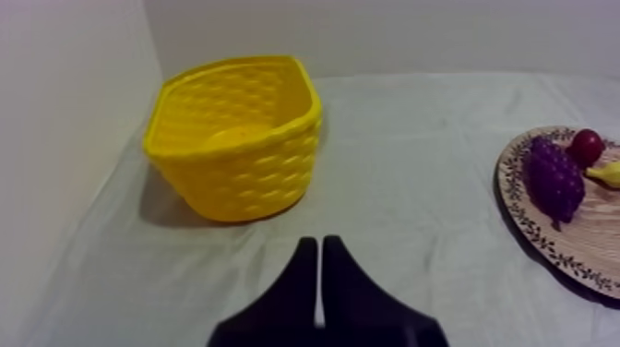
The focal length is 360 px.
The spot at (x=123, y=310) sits 31.1 cm from the camera.
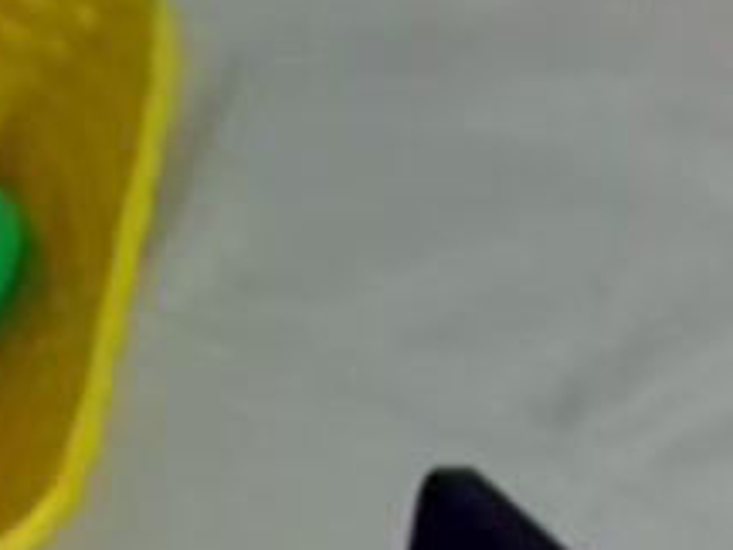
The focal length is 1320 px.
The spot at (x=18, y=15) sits 44.9 cm from the camera.
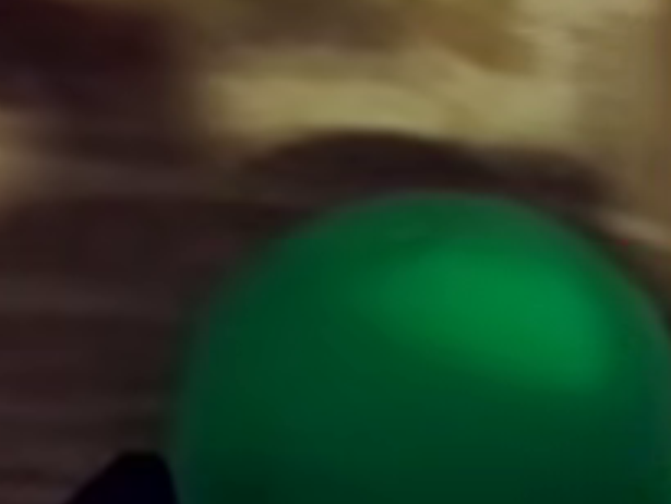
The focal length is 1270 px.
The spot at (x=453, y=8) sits 18.2 cm from the camera.
